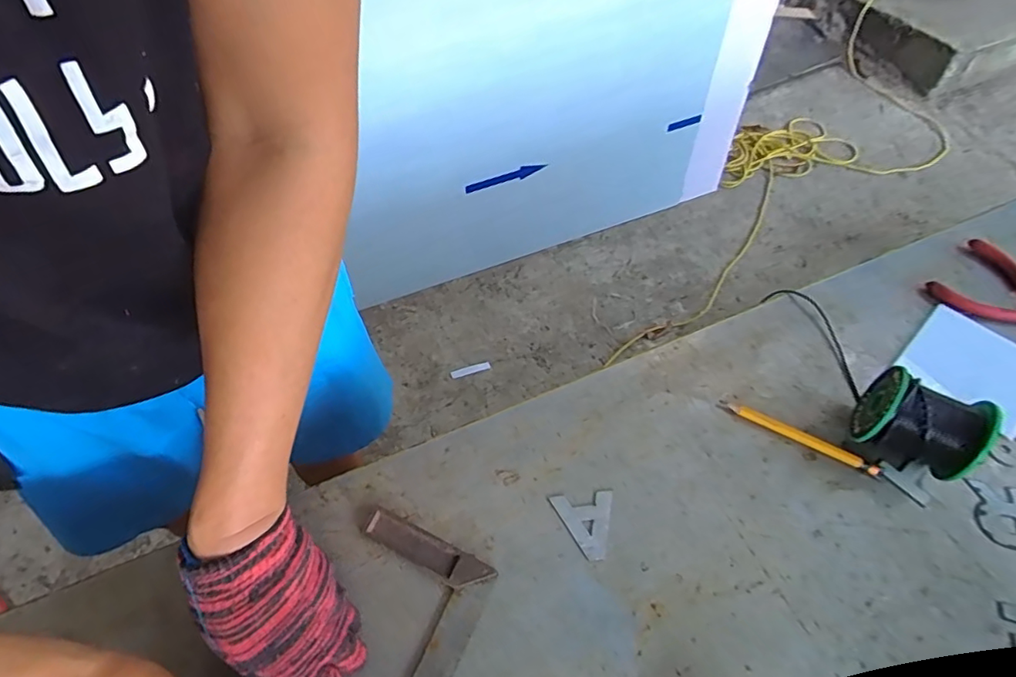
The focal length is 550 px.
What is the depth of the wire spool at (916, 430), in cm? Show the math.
Opposite edges: (857, 399), (990, 452)
Actual span ≈ 11.7 cm
Apparent span = √((990 − 857)² + (452 − 399)²) = 143 px
Depth = focal length × actual span / apparent span = 550 × 11.7 / 143 = 45.0 cm
